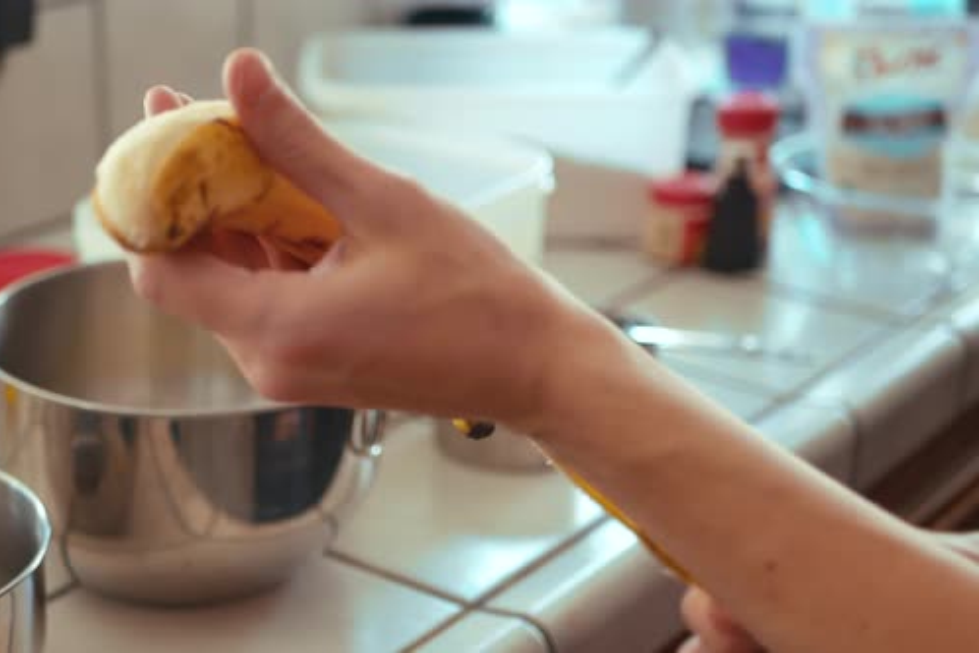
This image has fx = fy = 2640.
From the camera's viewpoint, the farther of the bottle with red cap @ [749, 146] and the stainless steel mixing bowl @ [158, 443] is the bottle with red cap.
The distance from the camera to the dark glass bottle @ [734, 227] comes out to 2.0m.
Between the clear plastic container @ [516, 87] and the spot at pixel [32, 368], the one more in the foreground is the spot at pixel [32, 368].
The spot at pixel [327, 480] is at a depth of 1.5m.
